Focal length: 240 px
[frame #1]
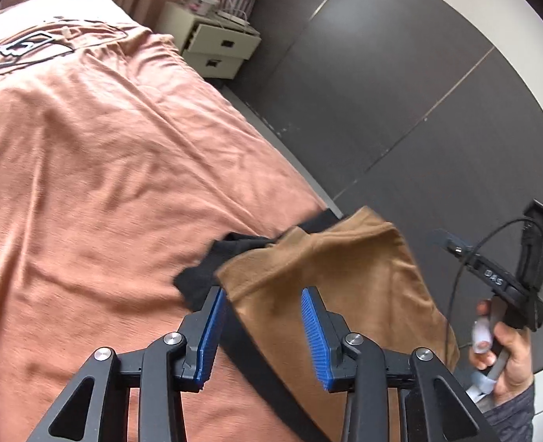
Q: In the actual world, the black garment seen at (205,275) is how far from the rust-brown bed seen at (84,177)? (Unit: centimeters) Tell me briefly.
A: roughly 14.4 cm
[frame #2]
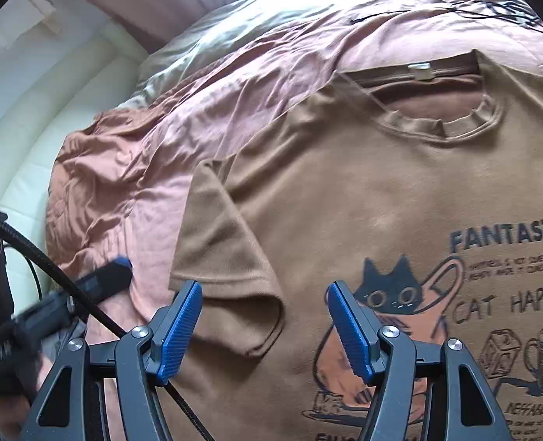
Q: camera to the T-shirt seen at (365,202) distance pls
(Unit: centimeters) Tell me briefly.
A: Around 17.6 cm.
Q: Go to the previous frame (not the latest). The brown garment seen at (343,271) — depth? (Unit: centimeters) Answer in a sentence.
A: I'd say 23.7 cm.
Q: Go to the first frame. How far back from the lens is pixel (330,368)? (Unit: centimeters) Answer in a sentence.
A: Pixel (330,368) sits about 6.7 cm away.
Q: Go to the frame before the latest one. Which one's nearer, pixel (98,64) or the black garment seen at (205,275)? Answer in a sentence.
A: The black garment seen at (205,275) sits closer.
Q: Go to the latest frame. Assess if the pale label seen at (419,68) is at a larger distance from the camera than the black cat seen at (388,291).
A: Yes
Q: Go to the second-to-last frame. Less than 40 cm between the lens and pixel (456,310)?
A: No
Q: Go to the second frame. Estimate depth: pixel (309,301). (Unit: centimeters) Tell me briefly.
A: Around 15.7 cm.
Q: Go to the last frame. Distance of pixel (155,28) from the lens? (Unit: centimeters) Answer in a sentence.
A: The camera is 91.6 cm from pixel (155,28).
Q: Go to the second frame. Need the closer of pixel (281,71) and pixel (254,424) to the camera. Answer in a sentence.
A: It looks like pixel (254,424) is nearer.
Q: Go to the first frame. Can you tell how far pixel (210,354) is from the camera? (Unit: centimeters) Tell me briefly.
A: Somewhere near 7.7 cm.
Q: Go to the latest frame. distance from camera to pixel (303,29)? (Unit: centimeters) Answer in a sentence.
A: Pixel (303,29) sits about 43.1 cm away.
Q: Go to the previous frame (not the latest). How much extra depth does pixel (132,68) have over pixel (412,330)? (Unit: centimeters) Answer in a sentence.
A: That's about 5.3 cm.
